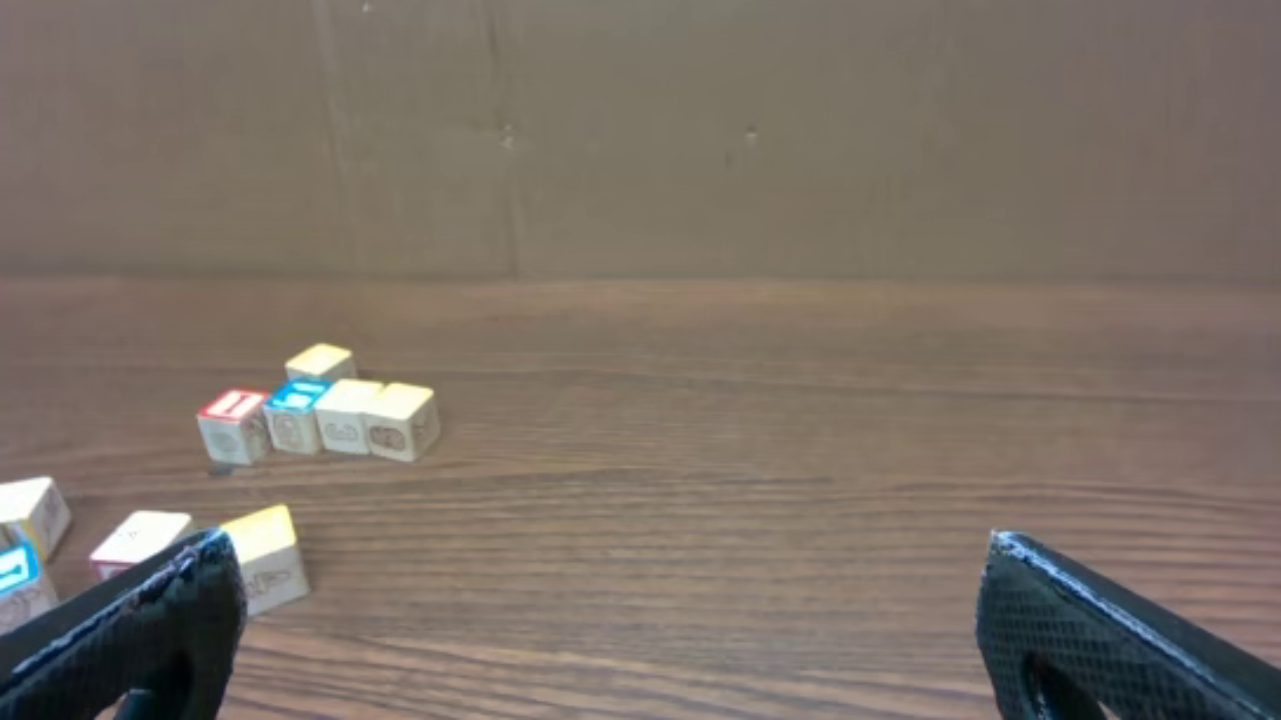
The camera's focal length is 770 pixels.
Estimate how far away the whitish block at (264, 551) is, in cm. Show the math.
Physical size: about 4.1 cm
Endpoints: (254, 514), (280, 602)
Size in the image = sqrt((280 - 254)^2 + (602 - 514)^2) = 92 px
Distance = focal length * physical size / size in the image = 770 * 4.1 / 92 = 34.3 cm
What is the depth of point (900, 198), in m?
0.590
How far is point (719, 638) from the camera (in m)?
0.313
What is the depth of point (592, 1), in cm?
55.8
